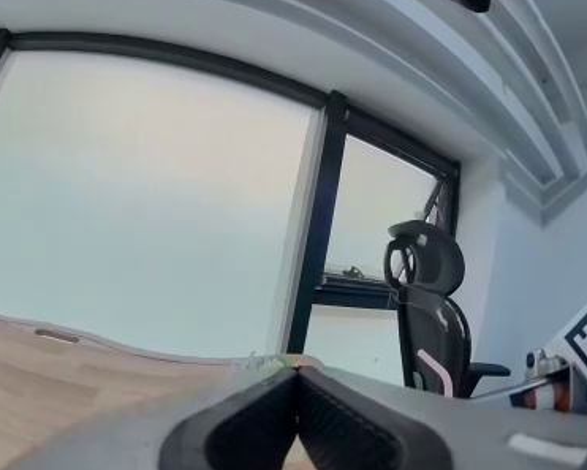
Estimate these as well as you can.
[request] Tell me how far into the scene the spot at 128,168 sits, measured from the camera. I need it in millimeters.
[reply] about 808 mm
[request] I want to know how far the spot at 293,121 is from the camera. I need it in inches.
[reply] about 41.5 in
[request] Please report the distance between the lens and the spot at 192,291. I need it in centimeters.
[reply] about 87.6 cm
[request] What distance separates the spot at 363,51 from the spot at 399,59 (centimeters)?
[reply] about 21.1 cm
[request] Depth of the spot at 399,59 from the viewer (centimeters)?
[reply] about 84.7 cm
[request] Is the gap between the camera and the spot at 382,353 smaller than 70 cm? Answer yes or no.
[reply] no
